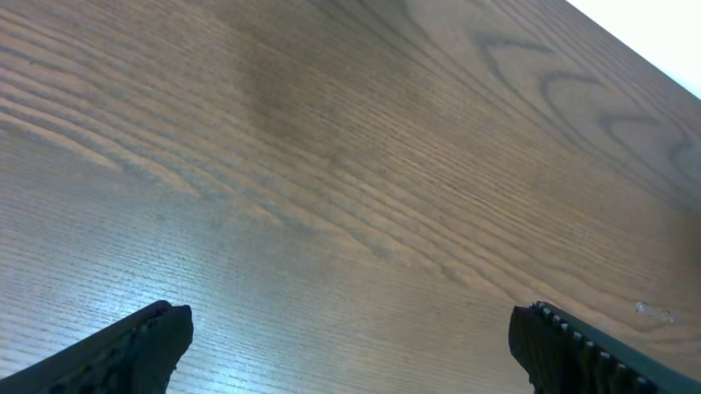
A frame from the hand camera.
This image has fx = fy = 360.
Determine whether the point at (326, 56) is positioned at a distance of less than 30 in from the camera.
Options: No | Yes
Yes
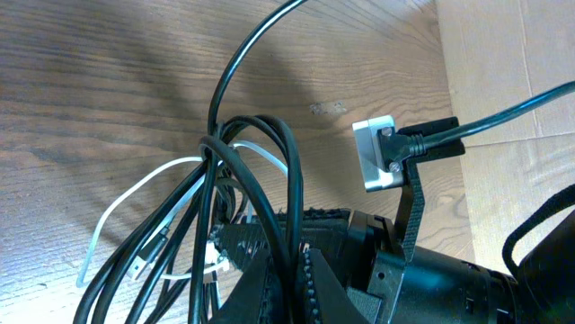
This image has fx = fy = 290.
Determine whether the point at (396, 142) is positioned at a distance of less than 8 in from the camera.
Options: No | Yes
Yes
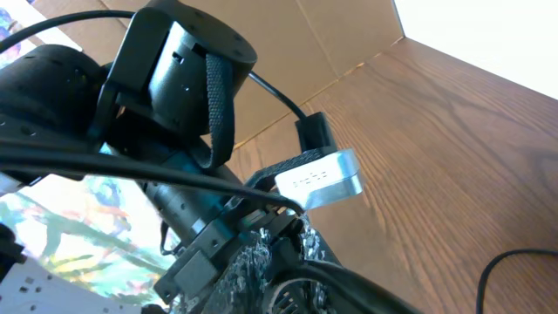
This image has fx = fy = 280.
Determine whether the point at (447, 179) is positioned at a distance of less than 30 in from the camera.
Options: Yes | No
Yes
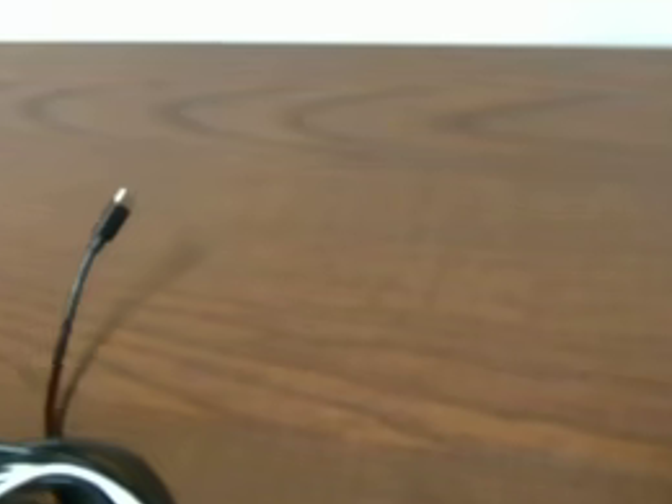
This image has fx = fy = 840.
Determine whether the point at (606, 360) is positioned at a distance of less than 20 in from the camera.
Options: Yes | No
Yes
